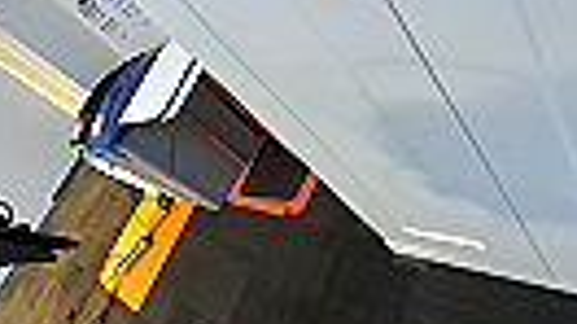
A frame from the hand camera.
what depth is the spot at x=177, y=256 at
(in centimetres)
Roughly 184.7 centimetres.
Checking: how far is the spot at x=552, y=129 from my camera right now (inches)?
Roughly 19.1 inches.
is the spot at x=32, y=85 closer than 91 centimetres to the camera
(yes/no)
No.
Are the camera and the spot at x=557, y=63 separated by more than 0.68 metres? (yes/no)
No.
